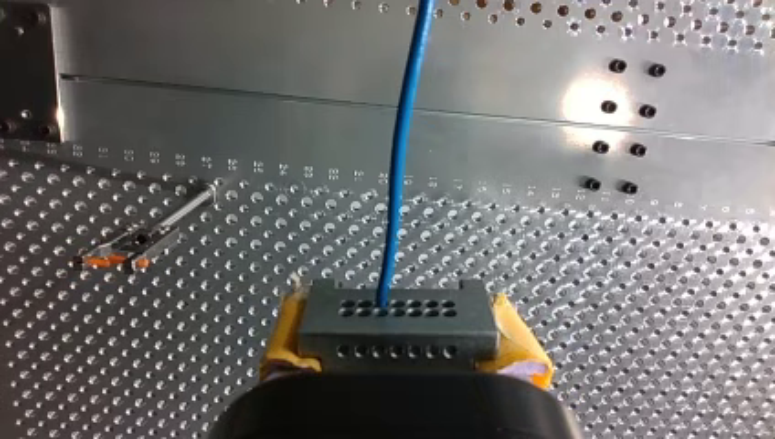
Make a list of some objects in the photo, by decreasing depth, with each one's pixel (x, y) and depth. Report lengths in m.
- black bolt: [6, 127], 0.419 m
- black metal plate: [28, 74], 0.410 m
- black bolt: [37, 19], 0.398 m

